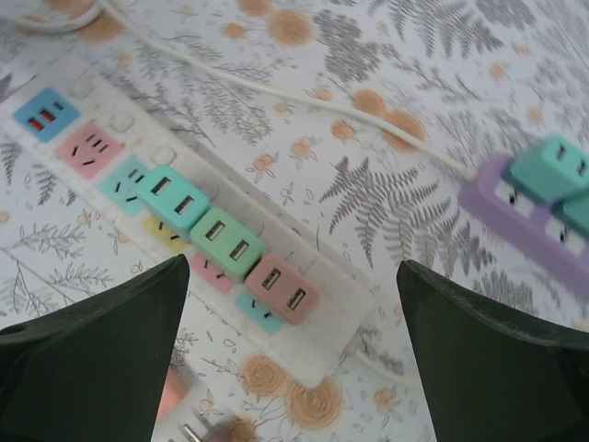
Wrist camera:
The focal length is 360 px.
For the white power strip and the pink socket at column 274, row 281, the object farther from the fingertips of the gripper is the white power strip.
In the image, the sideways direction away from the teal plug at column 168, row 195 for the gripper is right.
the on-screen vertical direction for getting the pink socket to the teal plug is up
